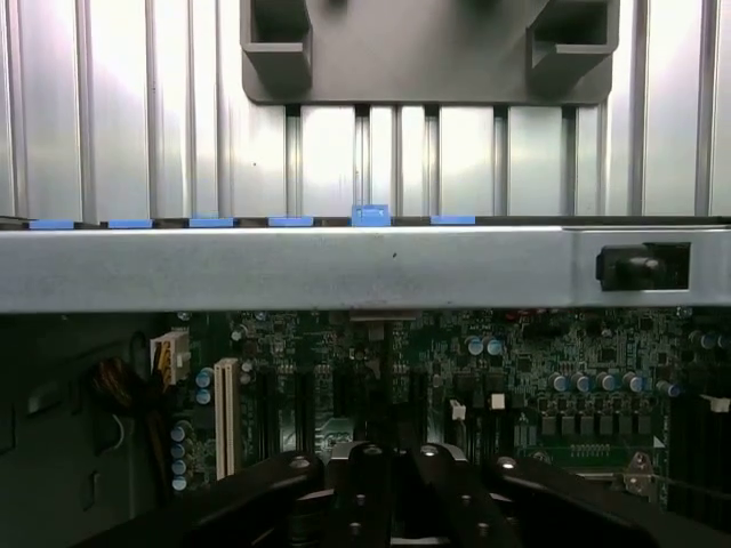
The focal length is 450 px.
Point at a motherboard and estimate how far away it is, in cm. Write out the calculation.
Position in the image: (569, 388)
Endpoints: (170, 406), (669, 406)
Size in the image = 669 - 170 = 499 px
Physical size: about 27.3 cm
Depth = focal length * physical size / size in the image = 450 * 27.3 / 499 = 24.6 cm
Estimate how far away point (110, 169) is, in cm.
25.6
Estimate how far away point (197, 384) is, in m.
0.237
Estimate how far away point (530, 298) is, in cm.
9.2
